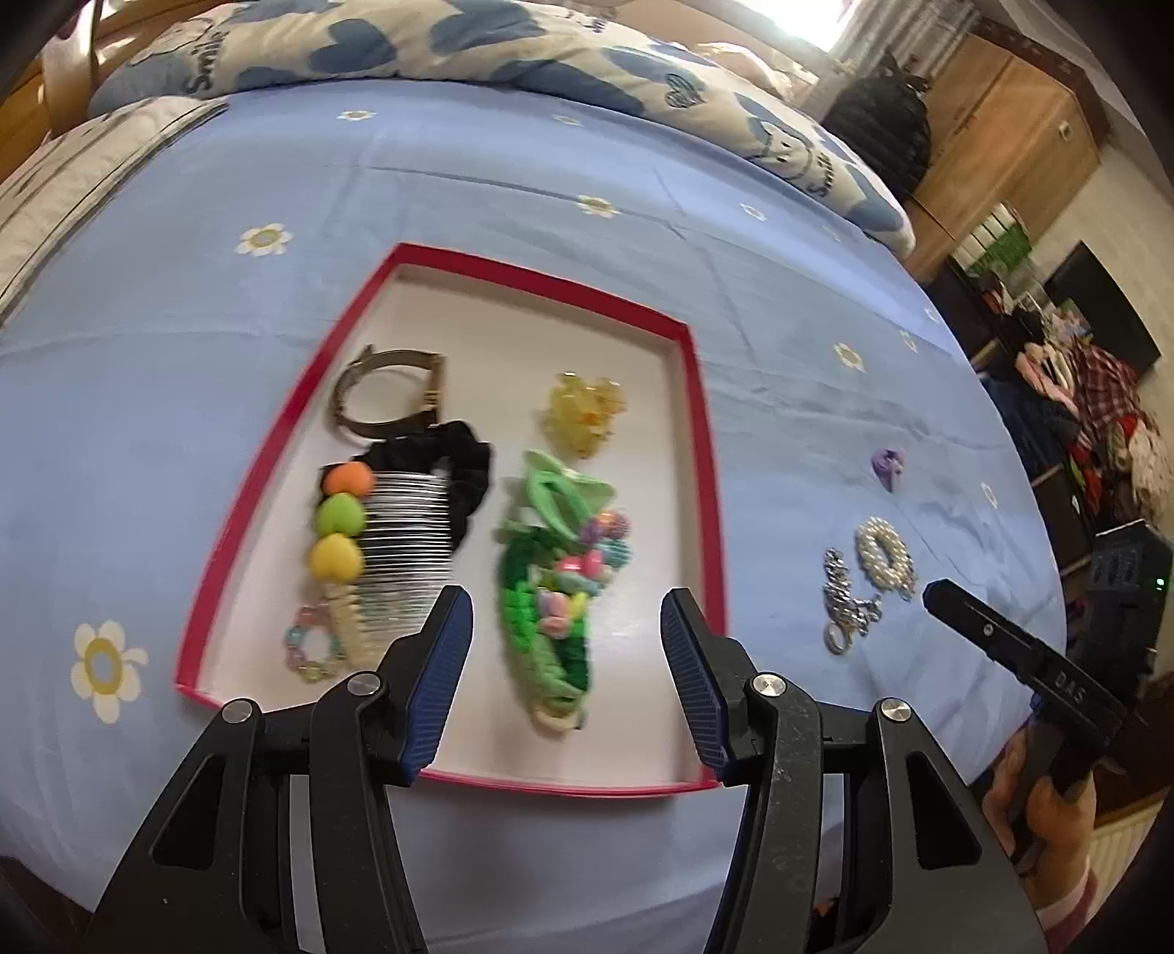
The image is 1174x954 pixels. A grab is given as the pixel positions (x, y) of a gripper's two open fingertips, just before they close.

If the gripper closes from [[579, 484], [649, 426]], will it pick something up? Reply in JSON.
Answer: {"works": false, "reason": "slips"}

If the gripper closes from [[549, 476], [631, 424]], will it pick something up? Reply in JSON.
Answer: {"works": false, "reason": "blocked"}

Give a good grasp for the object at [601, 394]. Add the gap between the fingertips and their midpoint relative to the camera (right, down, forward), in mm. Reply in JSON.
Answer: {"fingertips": [[511, 377], [643, 453]], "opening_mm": 85, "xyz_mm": [6, -38, 249]}

